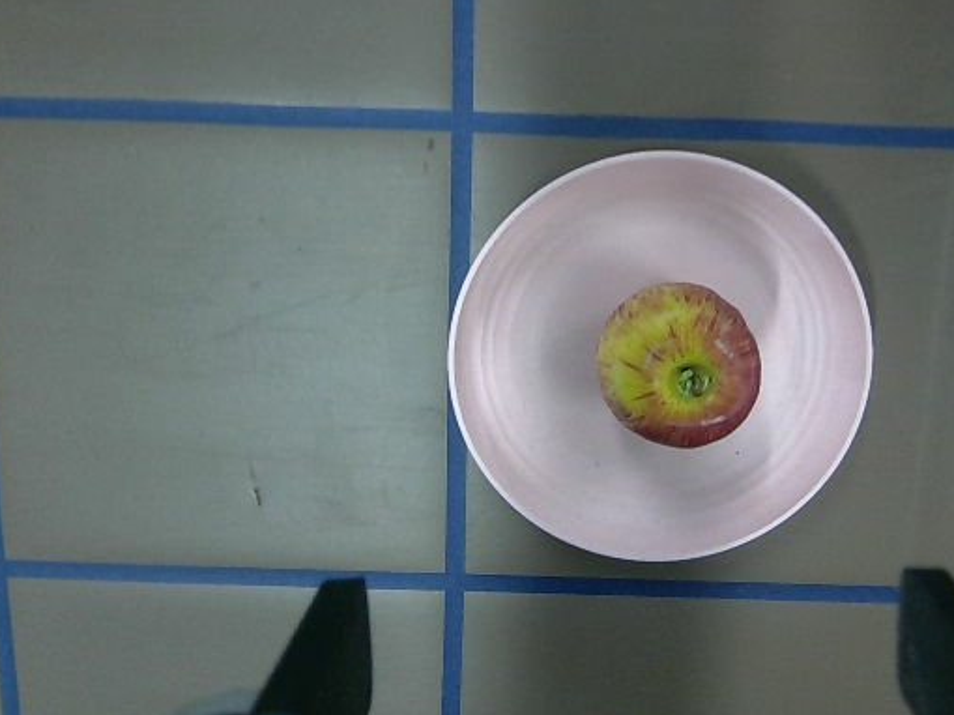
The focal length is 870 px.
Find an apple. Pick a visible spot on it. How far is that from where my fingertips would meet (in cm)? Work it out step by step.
Where the fingertips would meet: pixel (627, 594), depth ≈ 16.0 cm
Apple: pixel (678, 354), depth ≈ 36.1 cm
Ahead = object depth − fingertip depth = 36.1 − 16.0 = 20.1 cm
Right of the fingertips ≈ 3.6 cm
Down from the fingertips ≈ -2.7 cm
Total distance = √(ahead² + right² + down²) = √(20.1² + 3.6² + (-2.7)²) = 20.6 cm
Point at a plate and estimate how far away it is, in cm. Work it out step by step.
Location: (627, 223)
Edge pixels: (512, 504), (808, 208)
Size in the image = √((808 − 512)² + (504 − 208)²) = 419 px
Actual size ≈ 19.9 cm
Distance = focal length × actual size / size in the image = 870 × 19.9 / 419 = 41.3 cm
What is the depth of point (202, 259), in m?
0.42
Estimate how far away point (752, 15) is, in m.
0.40
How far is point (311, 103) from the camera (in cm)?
41.1
